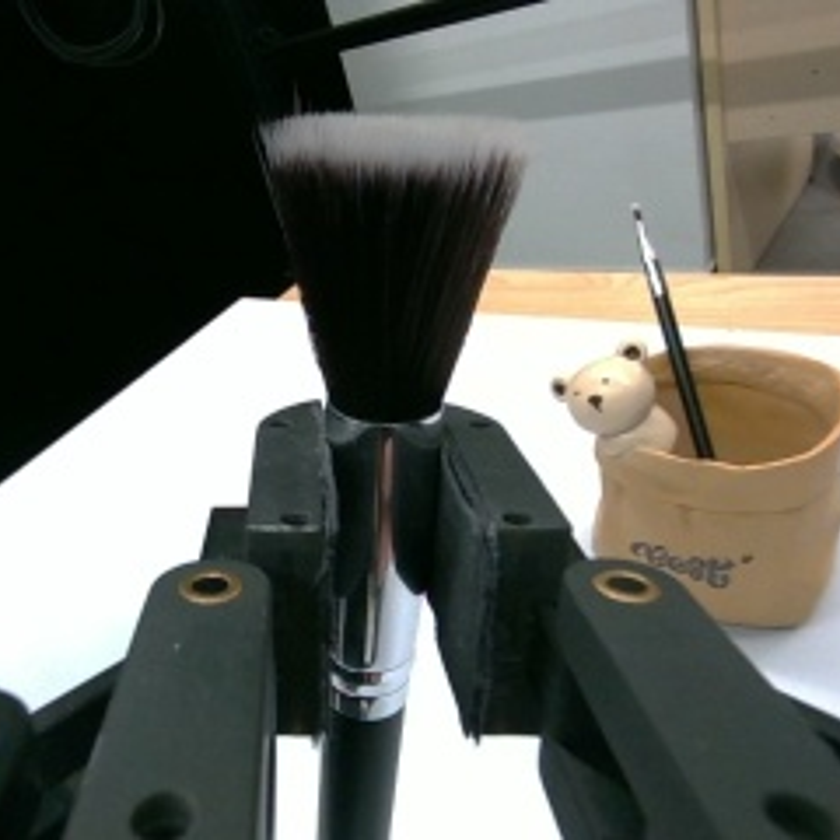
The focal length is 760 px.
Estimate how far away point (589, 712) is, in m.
0.07
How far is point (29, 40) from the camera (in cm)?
128.7
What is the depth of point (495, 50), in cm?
145.0
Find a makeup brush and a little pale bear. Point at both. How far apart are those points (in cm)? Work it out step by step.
Makeup brush: at (390, 183), depth ≈ 7.3 cm
Little pale bear: at (607, 393), depth ≈ 24.0 cm
Offset across the image ≈ 8.7 cm
Depth offset = 24.0 - 7.3 = 16.7 cm
Distance = sqrt(offset across the image^2 + depth offset^2) = sqrt(8.7^2 + 16.7^2) = 18.8 cm
